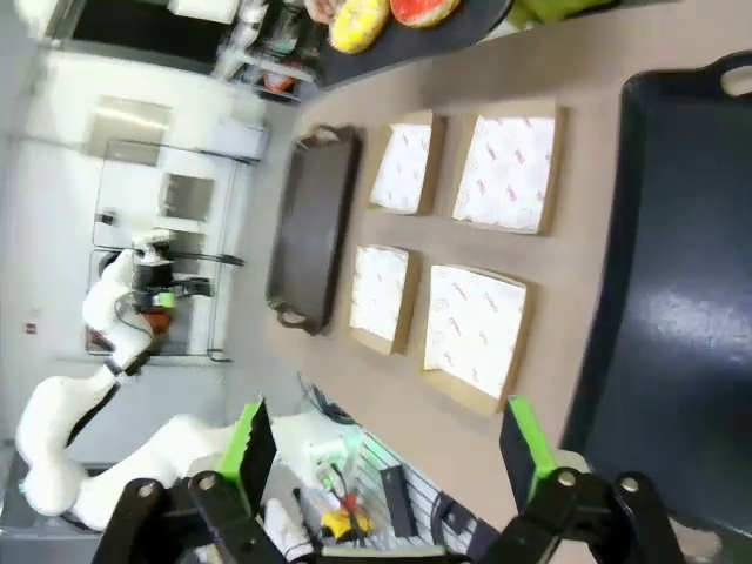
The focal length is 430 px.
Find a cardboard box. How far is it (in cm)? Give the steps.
Position in the image: (390, 143)
Edges: (393, 213), (410, 114)
Size in pixels = sqrt((410 - 393)**2 + (213 - 114)**2) = 100 px
Real size ~ 15.2 cm
Distance from the camera = focal length * real size / size in pixels = 430 * 15.2 / 100 = 65.4 cm
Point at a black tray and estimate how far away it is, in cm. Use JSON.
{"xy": [314, 210], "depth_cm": 84.6}
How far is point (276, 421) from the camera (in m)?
0.905
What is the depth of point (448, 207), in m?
0.538
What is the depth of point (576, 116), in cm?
38.5
